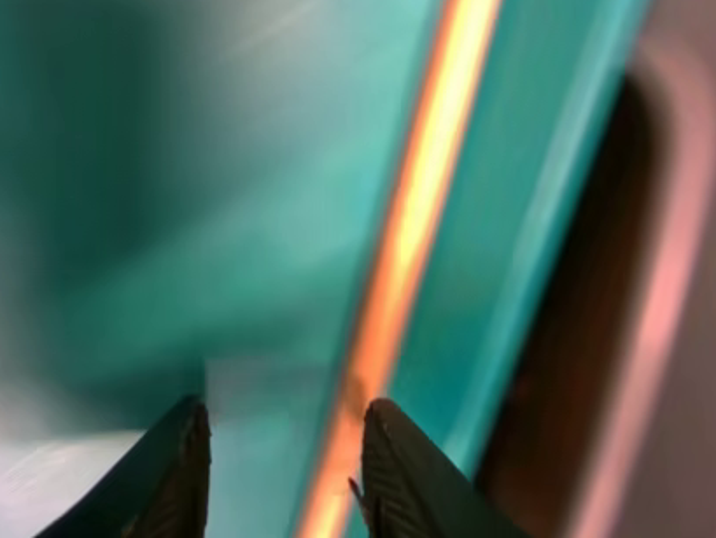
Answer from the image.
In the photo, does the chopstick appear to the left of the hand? No
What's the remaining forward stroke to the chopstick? 2.0 cm
